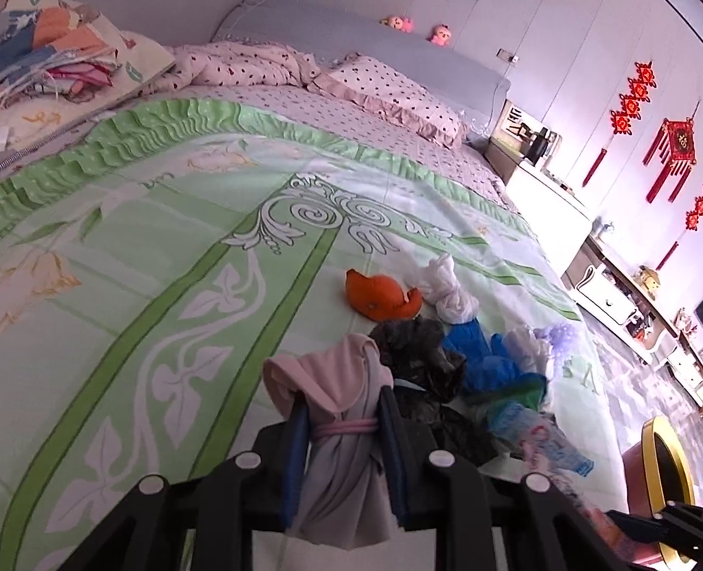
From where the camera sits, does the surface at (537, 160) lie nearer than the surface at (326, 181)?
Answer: No
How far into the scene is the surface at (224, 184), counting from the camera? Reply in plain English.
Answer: Roughly 15.0 in from the viewpoint.
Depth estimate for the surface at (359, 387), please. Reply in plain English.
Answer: The surface at (359, 387) sits about 4.2 in away.
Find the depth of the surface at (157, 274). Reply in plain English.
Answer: Approximately 8.9 in.
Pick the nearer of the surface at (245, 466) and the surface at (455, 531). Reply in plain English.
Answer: The surface at (455, 531) is closer to the camera.
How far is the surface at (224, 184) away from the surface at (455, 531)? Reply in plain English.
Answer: About 16.6 in, straight-line.
